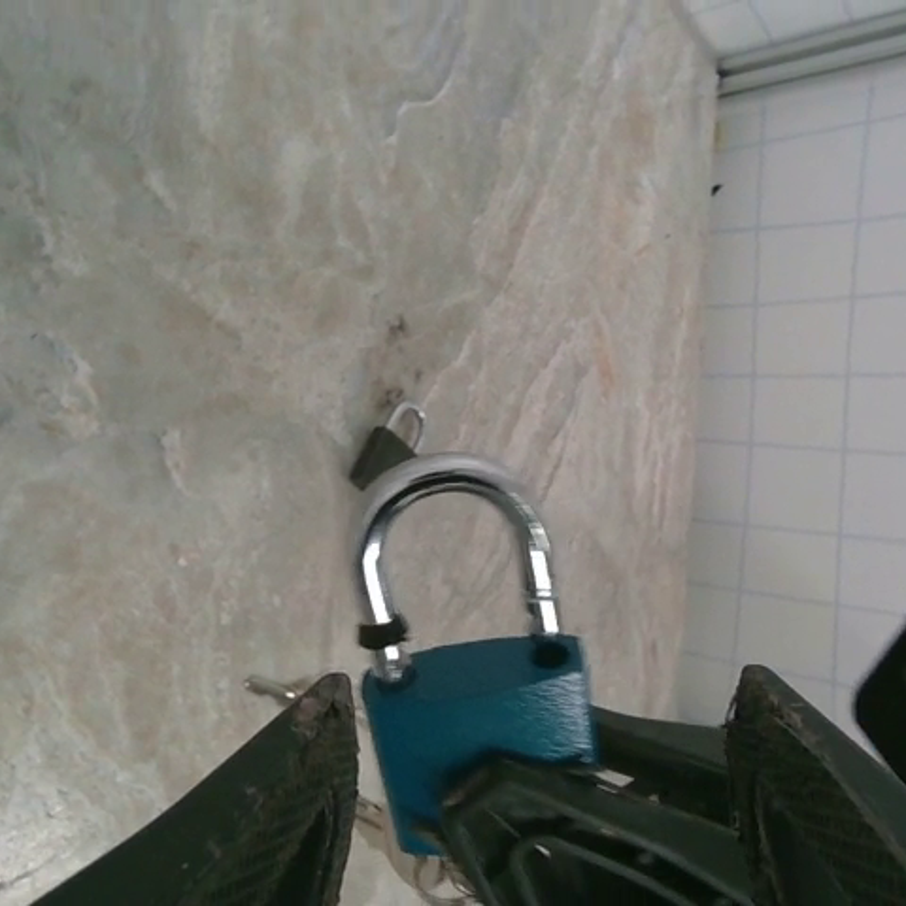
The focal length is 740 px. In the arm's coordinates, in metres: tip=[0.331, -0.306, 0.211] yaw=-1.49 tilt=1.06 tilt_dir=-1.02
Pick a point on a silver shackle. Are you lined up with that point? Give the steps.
Silver shackle: pixel (442, 472)
Where the gripper would land if lowered vertically: (361, 665)
Gap right in the picture ≈ 0.015 m
Gap up in the picture ≈ 0.029 m
Picture right, in the arm's axes = (cos(yaw), sin(yaw)) = (cos(-1.49), sin(-1.49)) = (0.081, -0.997)
Picture up, in the arm's axes = (-sin(yaw), cos(yaw)) = (0.997, 0.081)
Move = gap right × picture right + gap up × picture up = 0.015 × (0.081, -0.997) + 0.029 × (0.997, 0.081) = (0.030, -0.013) m
New position = tip + move = (0.331, -0.306) + (0.030, -0.013) = (0.361, -0.319) m
Distance to move = √(0.030² + (-0.013)²) = 0.033 m
Lined up (within 0.02 m)? 0.033 ≥ 0.02, so no
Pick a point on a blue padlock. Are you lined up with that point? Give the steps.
Blue padlock: pixel (453, 706)
Where the gripper would land if lowered vertically: (361, 665)
Gap right in the picture ≈ 0.009 m
Gap up in the picture ≈ -0.007 m
Picture right, in the arm's axes = (cos(yaw), sin(yaw)) = (cos(-1.49), sin(-1.49)) = (0.081, -0.997)
Picture up, in the arm's axes = (-sin(yaw), cos(yaw)) = (0.997, 0.081)
Move = gap right × picture right + gap up × picture up = 0.009 × (0.081, -0.997) + (-0.007) × (0.997, 0.081) = (-0.006, -0.010) m
New position = tip + move = (0.331, -0.306) + (-0.006, -0.010) = (0.325, -0.316) m
Distance to move = √((-0.006)² + (-0.010)²) = 0.012 m
Lined up (within 0.02 m)? 0.012 < 0.02, so yes
